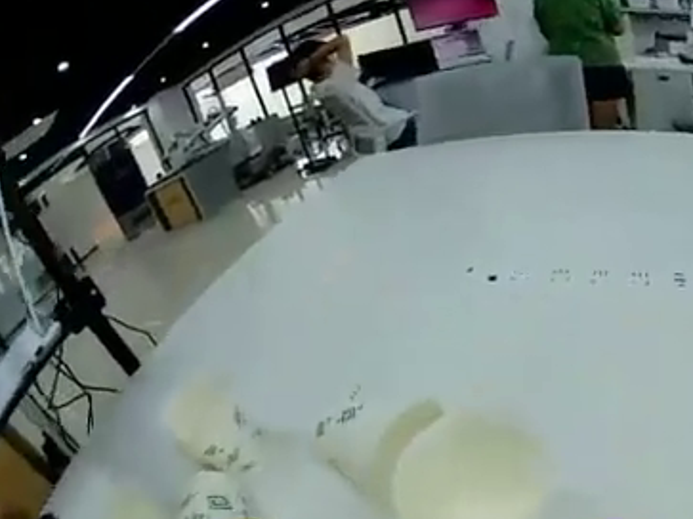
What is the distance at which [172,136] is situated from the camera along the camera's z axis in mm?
4972

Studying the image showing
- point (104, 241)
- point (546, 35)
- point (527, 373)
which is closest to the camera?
point (527, 373)

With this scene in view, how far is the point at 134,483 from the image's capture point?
13.85 inches

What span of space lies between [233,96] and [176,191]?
6.144ft

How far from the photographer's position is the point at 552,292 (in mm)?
354

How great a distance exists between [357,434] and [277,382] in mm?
191

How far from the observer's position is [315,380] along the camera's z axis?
0.380 m

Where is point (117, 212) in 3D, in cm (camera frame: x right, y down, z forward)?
(-361.4, -87.7, 553.4)

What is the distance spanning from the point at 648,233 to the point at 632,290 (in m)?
0.122

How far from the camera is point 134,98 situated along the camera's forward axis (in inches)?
212.37

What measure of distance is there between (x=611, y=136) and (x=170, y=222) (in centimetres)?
511.3

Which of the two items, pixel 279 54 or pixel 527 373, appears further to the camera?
pixel 279 54

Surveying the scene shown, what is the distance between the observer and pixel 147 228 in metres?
5.817

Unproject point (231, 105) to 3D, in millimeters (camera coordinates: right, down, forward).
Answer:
(-1776, -2330, 5548)

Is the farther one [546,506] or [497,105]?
[497,105]

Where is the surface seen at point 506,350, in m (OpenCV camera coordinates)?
(0.136, 0.076, 0.314)

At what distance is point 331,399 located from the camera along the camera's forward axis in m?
0.348

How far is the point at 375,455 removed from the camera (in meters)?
0.211

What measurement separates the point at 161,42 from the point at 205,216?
238.3 centimetres

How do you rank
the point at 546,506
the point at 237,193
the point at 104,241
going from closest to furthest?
the point at 546,506
the point at 237,193
the point at 104,241

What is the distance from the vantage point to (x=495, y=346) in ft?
1.066

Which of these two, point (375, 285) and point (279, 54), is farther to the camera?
point (279, 54)

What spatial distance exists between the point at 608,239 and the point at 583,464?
0.295 metres
